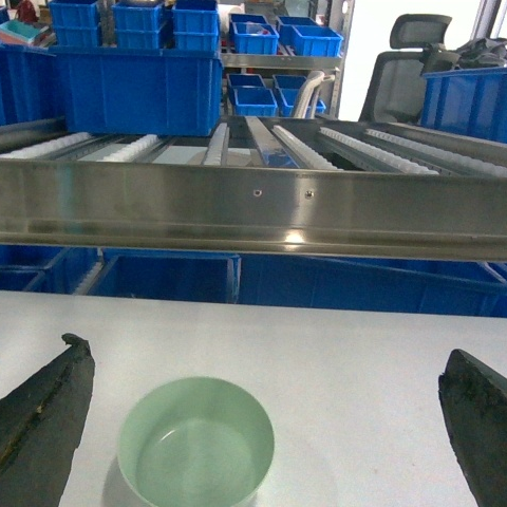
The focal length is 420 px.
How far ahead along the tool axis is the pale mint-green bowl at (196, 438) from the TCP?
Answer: 17.1 centimeters
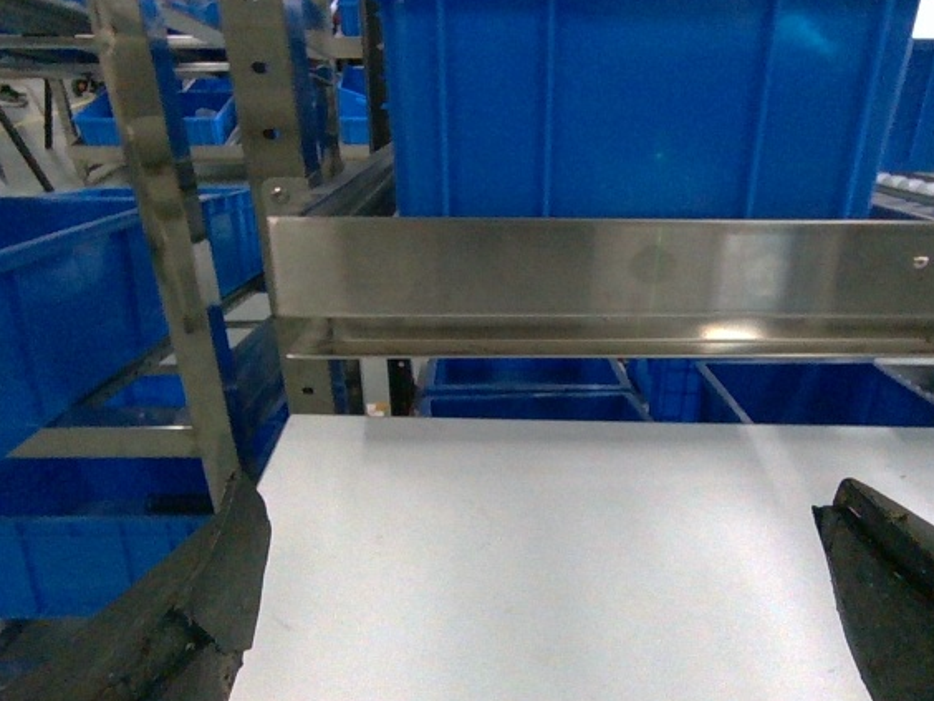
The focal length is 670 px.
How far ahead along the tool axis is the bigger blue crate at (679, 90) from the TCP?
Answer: 37.9 centimeters
